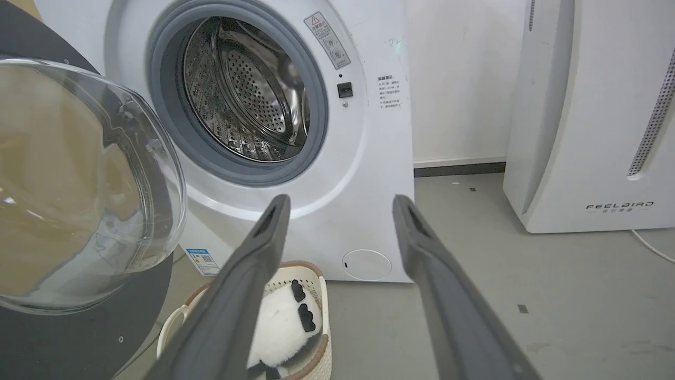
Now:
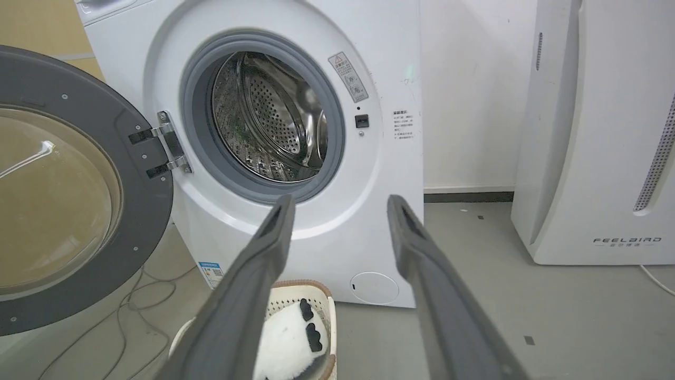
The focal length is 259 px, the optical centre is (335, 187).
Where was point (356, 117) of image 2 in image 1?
[339, 86]
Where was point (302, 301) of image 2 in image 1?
[294, 282]
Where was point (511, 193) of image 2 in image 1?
[503, 163]
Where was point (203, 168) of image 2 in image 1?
[180, 151]
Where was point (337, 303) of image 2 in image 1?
[329, 282]
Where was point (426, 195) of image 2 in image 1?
[416, 170]
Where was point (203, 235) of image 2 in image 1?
[188, 221]
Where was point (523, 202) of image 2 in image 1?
[515, 172]
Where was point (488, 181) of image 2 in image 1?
[479, 152]
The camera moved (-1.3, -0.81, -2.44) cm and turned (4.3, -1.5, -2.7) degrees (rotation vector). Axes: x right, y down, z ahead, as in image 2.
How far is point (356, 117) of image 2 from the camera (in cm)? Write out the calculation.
In image 1: (339, 86)
Lens distortion: small
Corrected for the turn = (339, 86) rotated by (-4.3, 1.5, 2.7) degrees = (350, 108)
Shift in y = 108 - 117 = -9 px, too small to triangulate
Depth by eye ≈ 44.0 cm
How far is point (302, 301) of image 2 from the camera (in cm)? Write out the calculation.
In image 1: (294, 282)
Lens distortion: small
Corrected for the turn = (294, 282) rotated by (-4.3, 1.5, 2.7) degrees = (295, 302)
Shift in x = 295 - 302 = -7 px, too small to triangulate
Depth by eye ≈ 56.2 cm
